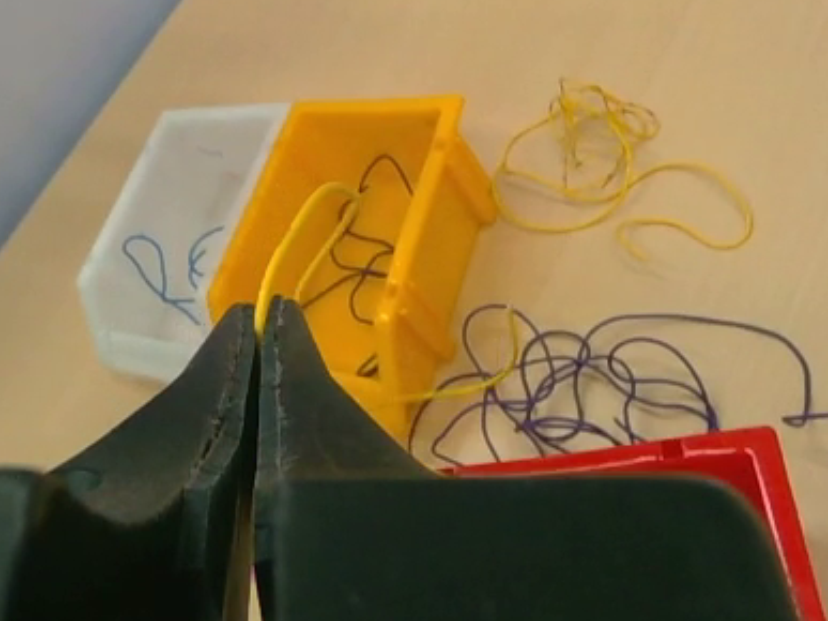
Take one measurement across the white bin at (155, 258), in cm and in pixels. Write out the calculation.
True span ~ 18.3 cm
Edges: (120, 368), (213, 108)
Span in pixels = sqrt((213 - 120)**2 + (368 - 108)**2) = 276 px
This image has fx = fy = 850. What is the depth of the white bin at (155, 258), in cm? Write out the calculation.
Depth = focal length * true span / span in pixels = 850 * 18.3 / 276 = 56.4 cm
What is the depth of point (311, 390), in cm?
10.0
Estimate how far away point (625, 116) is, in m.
0.49
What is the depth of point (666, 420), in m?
0.39
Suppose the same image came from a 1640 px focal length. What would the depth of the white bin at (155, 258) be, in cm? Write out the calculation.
Depth = focal length * true span / span in pixels = 1640 * 18.3 / 276 = 108.7 cm
